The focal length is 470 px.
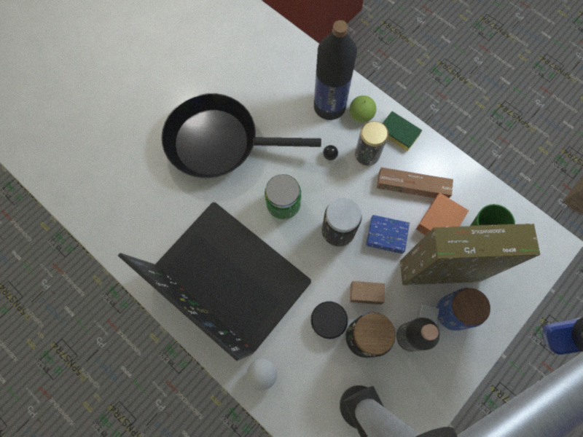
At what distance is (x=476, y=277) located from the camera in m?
1.05

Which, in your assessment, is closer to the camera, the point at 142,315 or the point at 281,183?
the point at 281,183

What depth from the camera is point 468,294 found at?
99.1 cm

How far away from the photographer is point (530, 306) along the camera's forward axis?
3.622 ft

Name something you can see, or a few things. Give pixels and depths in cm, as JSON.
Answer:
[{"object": "box", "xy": [414, 183], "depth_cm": 115.9}, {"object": "bottle", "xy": [334, 72], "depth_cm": 104.9}, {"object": "ball", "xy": [330, 152], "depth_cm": 118.4}, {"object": "jar", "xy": [341, 221], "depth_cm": 102.6}]

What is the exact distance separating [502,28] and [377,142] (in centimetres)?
177.4

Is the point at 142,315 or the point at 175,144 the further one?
the point at 142,315

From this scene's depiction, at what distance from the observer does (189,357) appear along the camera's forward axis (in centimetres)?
194.3

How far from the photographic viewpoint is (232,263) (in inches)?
44.35

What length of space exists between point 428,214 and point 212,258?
0.53 meters

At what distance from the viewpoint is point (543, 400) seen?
44.4 cm

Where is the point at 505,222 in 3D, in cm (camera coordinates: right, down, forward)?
(49.8, 0.9, 109.5)

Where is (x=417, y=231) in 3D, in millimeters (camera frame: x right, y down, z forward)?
(312, 31, 1160)

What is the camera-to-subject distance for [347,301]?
3.642 ft

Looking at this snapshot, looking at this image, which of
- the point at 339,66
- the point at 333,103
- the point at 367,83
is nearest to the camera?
the point at 339,66

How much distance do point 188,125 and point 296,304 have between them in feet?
1.80

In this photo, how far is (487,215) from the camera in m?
1.13

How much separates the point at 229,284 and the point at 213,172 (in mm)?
293
